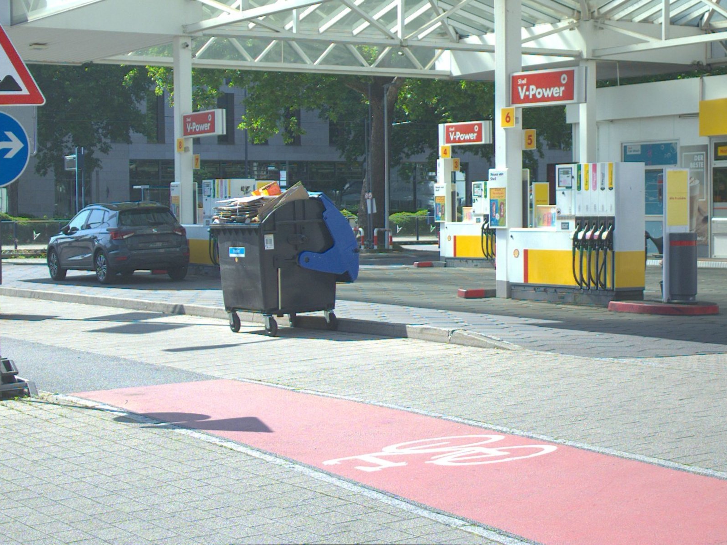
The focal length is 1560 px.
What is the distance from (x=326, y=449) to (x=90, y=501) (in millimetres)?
1823

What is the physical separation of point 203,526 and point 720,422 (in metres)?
4.00

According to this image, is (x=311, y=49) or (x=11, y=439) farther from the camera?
(x=311, y=49)

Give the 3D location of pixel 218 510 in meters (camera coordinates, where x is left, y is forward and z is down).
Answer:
(0.74, 7.93, 1.21)

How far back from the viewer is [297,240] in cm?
1649

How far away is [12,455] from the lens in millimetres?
9795

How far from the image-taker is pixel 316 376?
1314 cm

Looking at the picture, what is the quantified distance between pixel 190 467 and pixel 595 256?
13099 mm

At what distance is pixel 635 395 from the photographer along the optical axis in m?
11.5

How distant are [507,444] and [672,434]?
104 cm

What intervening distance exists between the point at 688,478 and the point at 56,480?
11.6 feet

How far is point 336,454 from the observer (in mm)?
9475

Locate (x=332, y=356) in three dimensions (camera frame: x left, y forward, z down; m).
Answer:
(0.28, 14.54, 0.78)

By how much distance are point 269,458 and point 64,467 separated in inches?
48.7

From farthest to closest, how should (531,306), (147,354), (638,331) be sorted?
(531,306)
(638,331)
(147,354)

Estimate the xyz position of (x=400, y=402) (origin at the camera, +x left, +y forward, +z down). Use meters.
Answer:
(-0.27, 11.56, 0.96)

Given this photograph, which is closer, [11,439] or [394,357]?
[11,439]

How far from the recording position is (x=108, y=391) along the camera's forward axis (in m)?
12.6

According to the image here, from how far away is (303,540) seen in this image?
283 inches

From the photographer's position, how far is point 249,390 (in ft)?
40.5

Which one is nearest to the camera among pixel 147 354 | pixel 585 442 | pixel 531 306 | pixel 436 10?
pixel 585 442

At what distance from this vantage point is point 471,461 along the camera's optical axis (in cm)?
906
